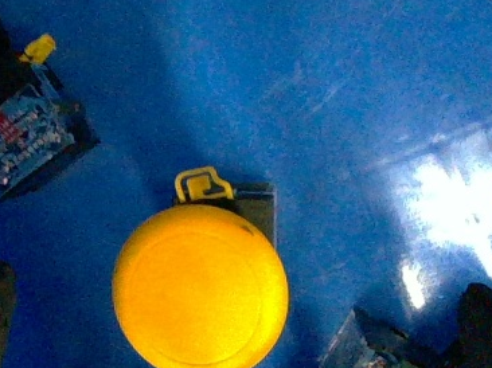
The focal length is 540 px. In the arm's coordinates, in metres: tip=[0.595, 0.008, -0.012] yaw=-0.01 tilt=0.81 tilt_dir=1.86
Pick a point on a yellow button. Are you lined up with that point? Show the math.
Yellow button: at (200, 292)
Where the gripper would land, going straight down: (236, 282)
Gap right in the image ≈ -0.007 m
Gap up in the image ≈ -0.002 m
Image right, in the arm's axes = (cos(yaw), sin(yaw)) = (cos(-0.01), sin(-0.01)) = (1.000, -0.010)
Image up, in the arm's axes = (-sin(yaw), cos(yaw)) = (0.010, 1.000)
Move = gap right × image right + gap up × image up = -0.007 × (1.000, -0.010) + (-0.002) × (0.010, 1.000) = (-0.007, -0.002) m
New position = tip + move = (0.595, 0.008) + (-0.007, -0.002) = (0.588, 0.006) m
Distance to move = √((-0.007)² + (-0.002)²) = 0.007 m
Lined up (within 0.02 m)? 0.007 < 0.02, so yes
